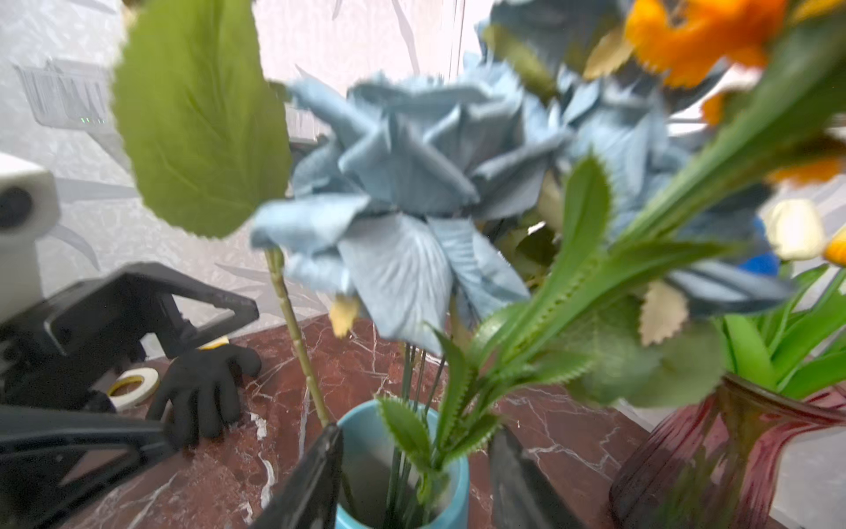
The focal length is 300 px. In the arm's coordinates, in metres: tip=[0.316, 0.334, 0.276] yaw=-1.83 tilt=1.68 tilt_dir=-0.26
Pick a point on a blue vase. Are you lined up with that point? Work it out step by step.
Blue vase: pixel (368, 445)
Spot straight below the gripper: (415, 435)
Gap right in the picture ≈ -0.022 m
Gap up in the picture ≈ 0.056 m, ignoring height (the point only appears below the landing spot because of the viewpoint)
Picture right, in the arm's axes = (cos(yaw), sin(yaw)) = (cos(-1.83), sin(-1.83)) = (-0.256, -0.967)
Picture up, in the arm's axes = (-sin(yaw), cos(yaw)) = (0.967, -0.256)
Move = gap right × picture right + gap up × picture up = -0.022 × (-0.256, -0.967) + 0.056 × (0.967, -0.256) = (0.060, 0.007) m
New position = tip + move = (0.316, 0.334) + (0.060, 0.007) = (0.376, 0.341) m
Length of the move = √(0.060² + 0.007²) = 0.060 m
Lined up (within 0.02 m)? 0.060 ≥ 0.02, so no
